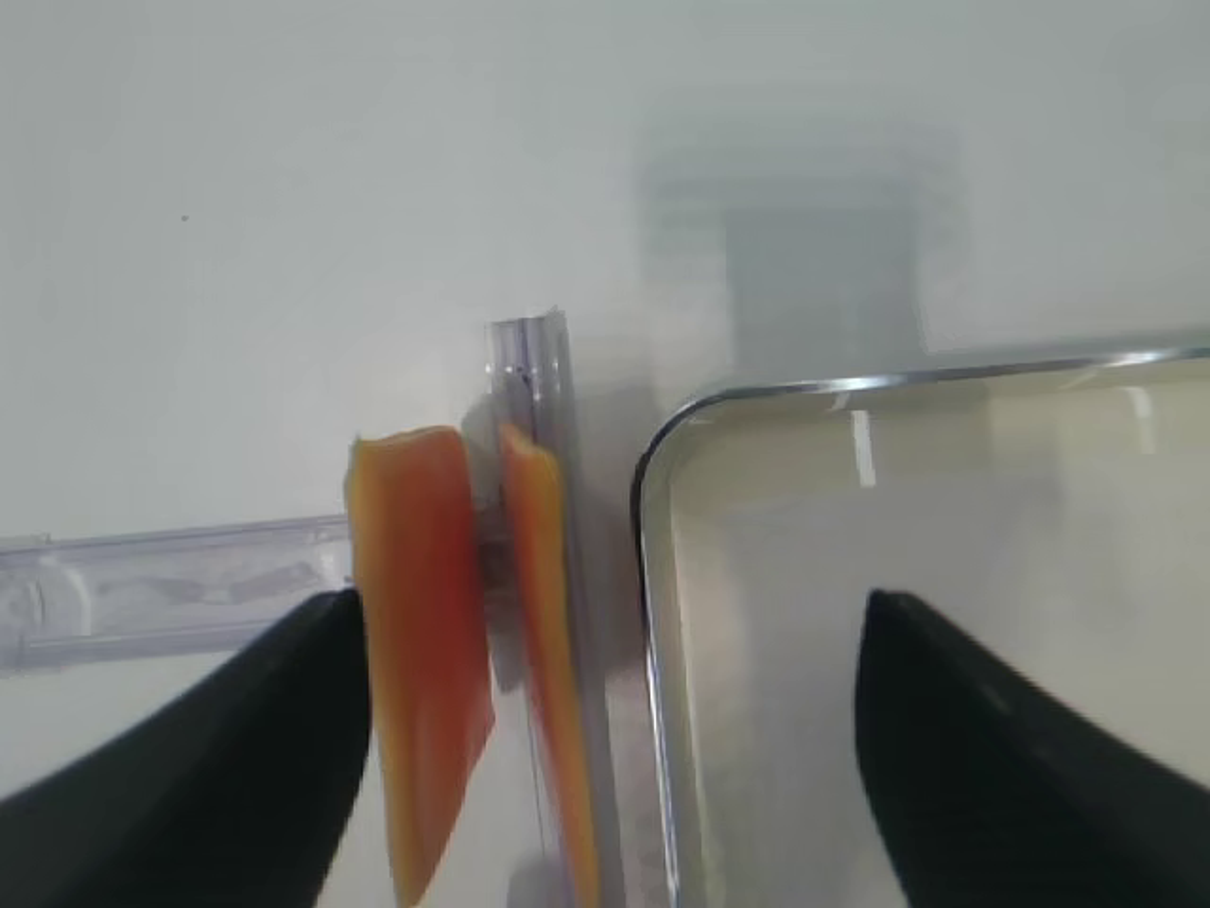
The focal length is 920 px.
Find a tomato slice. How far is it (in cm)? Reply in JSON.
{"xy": [418, 581], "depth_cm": 18.5}
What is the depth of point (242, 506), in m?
0.26
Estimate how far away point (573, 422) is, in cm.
25.4
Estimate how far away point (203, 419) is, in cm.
25.7
